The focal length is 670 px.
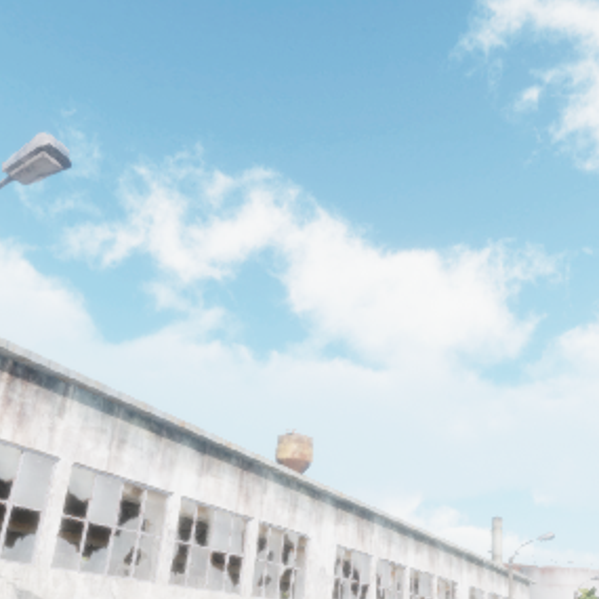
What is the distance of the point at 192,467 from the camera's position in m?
20.9

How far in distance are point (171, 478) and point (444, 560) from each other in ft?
77.9

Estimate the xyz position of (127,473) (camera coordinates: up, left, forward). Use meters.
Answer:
(-4.97, 4.66, 18.63)

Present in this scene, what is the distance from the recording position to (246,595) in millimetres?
21787

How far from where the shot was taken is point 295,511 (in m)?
25.2

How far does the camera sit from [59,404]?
17.3 metres

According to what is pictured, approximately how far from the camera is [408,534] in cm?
3374

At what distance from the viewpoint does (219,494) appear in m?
21.7

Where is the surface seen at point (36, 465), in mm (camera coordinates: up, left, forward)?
(-4968, 7429, 19738)

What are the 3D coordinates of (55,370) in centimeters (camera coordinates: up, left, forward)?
(-192, 578, 1692)

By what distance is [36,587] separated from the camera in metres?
15.6

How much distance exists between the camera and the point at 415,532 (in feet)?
113

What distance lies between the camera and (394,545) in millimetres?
32002
